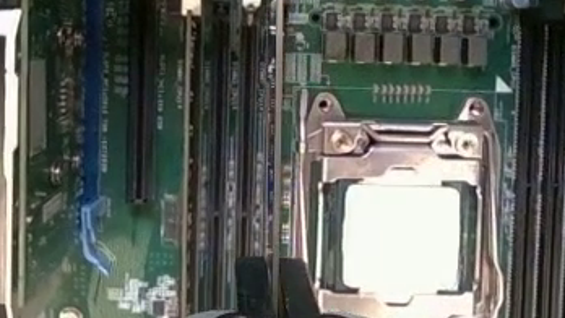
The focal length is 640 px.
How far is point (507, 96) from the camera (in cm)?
23.7
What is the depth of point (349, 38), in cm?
23.4
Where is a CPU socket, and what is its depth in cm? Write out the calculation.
Pixel: (395, 213)
Edges: (294, 216), (497, 216)
Apparent size = 497 - 294 = 203 px
Actual size ≈ 7.5 cm
Depth = focal length * actual size / apparent size = 640 * 7.5 / 203 = 23.6 cm
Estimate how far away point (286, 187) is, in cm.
23.6
